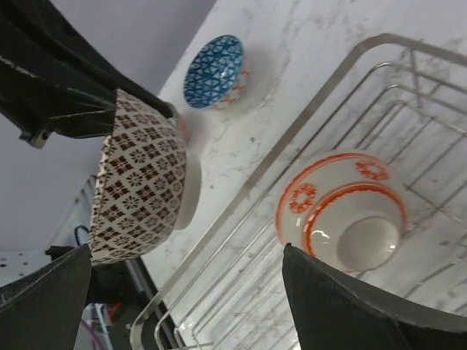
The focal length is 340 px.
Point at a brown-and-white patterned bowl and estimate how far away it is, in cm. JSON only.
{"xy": [148, 184], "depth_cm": 17.8}
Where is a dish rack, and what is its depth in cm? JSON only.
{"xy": [395, 100], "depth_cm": 36.3}
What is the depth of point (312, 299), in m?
0.12
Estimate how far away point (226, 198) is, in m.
0.50
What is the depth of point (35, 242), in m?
0.88
